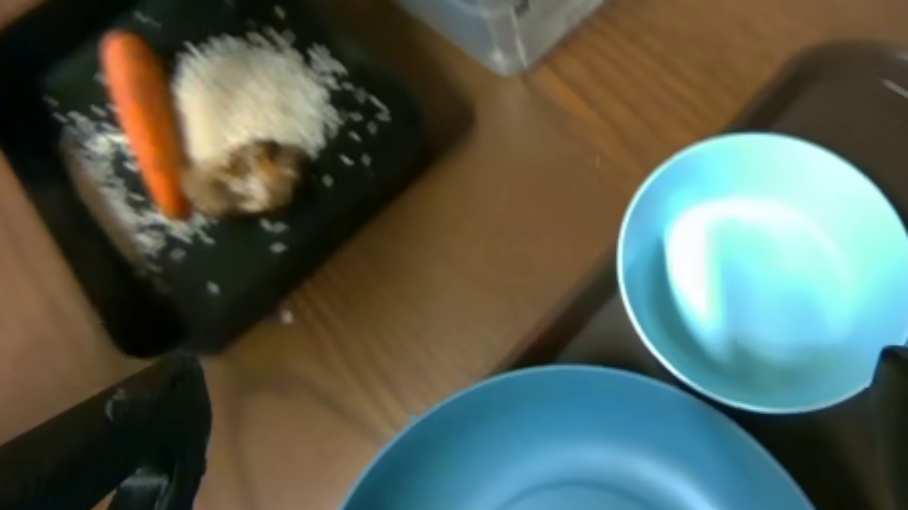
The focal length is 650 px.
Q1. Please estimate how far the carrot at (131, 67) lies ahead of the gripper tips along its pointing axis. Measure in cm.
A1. About 31.1 cm.

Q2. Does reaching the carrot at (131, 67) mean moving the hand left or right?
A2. Left.

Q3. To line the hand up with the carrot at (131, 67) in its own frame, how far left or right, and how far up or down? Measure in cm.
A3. Left 25.0 cm, down 3.7 cm.

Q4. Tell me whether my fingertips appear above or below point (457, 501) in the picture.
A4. Above.

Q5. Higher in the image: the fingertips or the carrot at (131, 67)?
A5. The carrot at (131, 67).

